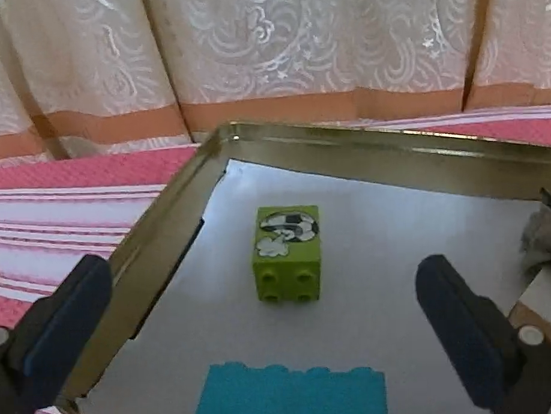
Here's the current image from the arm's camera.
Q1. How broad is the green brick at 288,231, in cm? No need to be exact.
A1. 3 centimetres.

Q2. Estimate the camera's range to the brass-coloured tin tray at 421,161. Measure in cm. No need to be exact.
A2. 22 centimetres.

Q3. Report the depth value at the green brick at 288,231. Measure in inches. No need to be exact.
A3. 7 inches.

